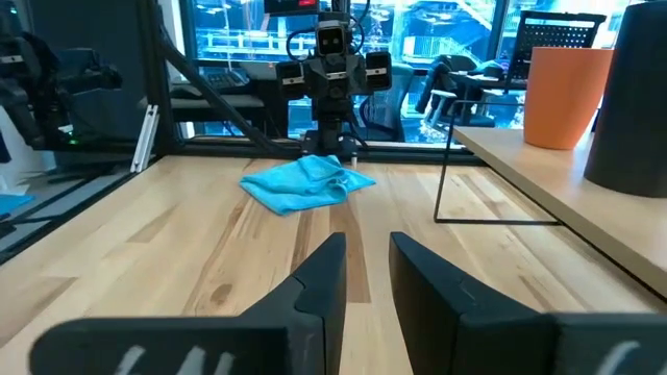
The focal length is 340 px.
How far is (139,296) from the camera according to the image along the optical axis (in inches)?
13.42

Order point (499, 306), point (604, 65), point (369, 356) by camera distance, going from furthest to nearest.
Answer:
point (604, 65), point (369, 356), point (499, 306)

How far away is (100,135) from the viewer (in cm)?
79.5

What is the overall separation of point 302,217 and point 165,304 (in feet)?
0.749

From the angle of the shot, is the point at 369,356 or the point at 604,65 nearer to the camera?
the point at 369,356

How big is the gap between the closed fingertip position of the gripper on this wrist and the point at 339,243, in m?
0.018

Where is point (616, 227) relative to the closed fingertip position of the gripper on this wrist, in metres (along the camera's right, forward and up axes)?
(0.162, 0.099, -0.006)

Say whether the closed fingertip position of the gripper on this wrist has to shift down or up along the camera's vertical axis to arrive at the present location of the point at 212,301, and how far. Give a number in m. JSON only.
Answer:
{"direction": "down", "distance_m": 0.096}

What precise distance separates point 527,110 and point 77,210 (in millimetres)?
627

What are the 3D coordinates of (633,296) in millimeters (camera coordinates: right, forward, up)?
(332, 379, -122)

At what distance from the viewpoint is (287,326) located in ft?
0.113

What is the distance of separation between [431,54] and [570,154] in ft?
11.828

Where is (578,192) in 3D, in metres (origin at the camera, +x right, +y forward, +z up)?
(0.184, 0.258, -0.003)

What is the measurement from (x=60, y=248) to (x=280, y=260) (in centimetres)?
26.9

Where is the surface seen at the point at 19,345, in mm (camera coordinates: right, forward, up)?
(-269, 281, -131)

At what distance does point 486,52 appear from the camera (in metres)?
3.563

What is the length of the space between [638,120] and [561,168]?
8.0 cm

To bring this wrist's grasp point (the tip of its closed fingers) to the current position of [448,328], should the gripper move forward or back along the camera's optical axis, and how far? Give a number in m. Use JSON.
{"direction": "back", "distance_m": 0.046}

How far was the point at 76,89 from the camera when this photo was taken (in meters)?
0.754

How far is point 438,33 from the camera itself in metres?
3.515

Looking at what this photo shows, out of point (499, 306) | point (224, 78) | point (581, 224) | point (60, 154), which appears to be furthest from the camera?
point (224, 78)

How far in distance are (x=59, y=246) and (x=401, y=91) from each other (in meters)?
2.774

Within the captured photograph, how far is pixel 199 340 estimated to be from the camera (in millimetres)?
34

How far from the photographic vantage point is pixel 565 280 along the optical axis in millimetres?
399

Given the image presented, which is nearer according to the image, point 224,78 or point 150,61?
point 150,61

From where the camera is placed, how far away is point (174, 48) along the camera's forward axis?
26.43 inches

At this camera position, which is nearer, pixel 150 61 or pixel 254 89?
pixel 150 61
